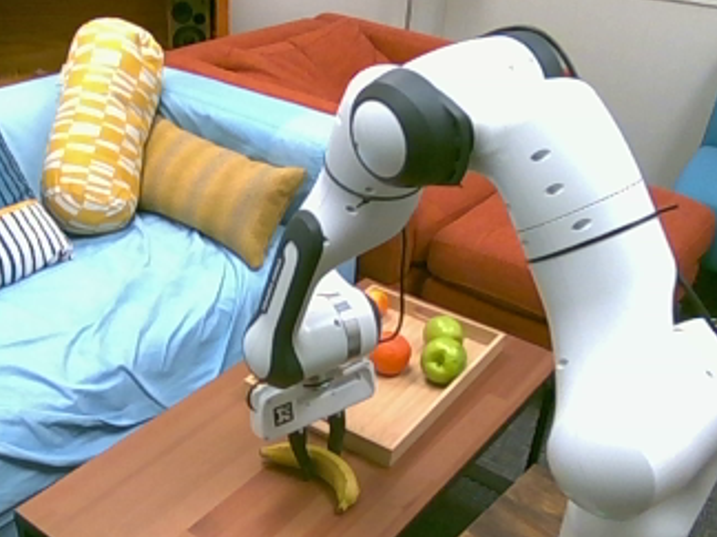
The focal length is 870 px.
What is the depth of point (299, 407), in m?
1.233
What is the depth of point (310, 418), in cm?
125.0
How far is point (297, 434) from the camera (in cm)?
125.7
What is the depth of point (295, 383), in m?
1.060
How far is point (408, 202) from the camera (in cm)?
91.7
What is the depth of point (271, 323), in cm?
103.9
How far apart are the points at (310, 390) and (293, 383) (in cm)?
16.5
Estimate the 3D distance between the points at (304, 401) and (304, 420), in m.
0.030
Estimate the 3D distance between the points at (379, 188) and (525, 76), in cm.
18.7
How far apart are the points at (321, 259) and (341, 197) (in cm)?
7.1
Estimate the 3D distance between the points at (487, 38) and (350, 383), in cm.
59.3
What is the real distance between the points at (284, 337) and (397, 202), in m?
0.214
